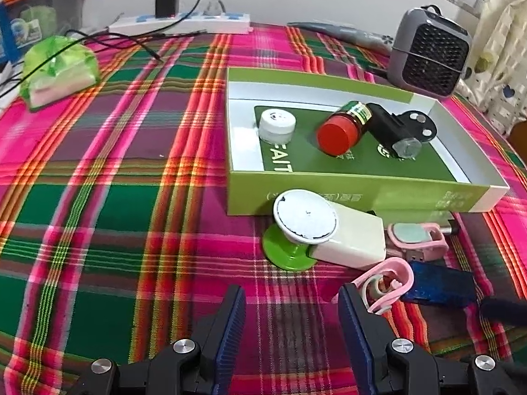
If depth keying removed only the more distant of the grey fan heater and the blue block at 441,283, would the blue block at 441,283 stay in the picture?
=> yes
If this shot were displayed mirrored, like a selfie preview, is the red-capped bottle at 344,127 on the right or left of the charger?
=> left
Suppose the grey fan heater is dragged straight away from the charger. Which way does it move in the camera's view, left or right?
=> right
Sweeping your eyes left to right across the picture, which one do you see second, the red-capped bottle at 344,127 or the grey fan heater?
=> the grey fan heater
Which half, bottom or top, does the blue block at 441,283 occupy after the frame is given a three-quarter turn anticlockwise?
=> bottom
